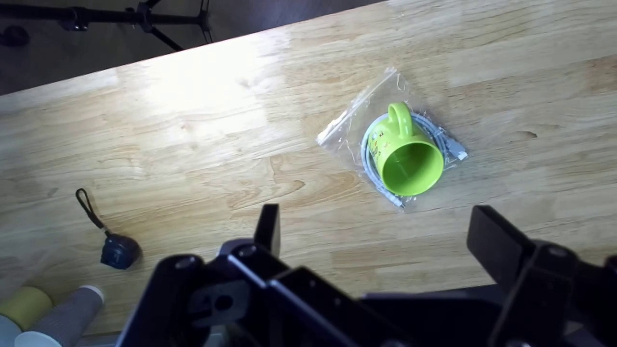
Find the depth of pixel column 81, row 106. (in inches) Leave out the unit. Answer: 23.0
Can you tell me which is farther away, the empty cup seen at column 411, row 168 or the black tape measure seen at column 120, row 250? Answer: black tape measure
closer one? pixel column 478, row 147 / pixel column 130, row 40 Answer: pixel column 478, row 147
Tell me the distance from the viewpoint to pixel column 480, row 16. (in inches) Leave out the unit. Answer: 19.3
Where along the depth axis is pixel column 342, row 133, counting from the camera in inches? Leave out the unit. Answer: 21.7
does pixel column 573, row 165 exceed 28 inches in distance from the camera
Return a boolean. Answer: false
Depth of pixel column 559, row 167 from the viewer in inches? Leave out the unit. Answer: 22.2
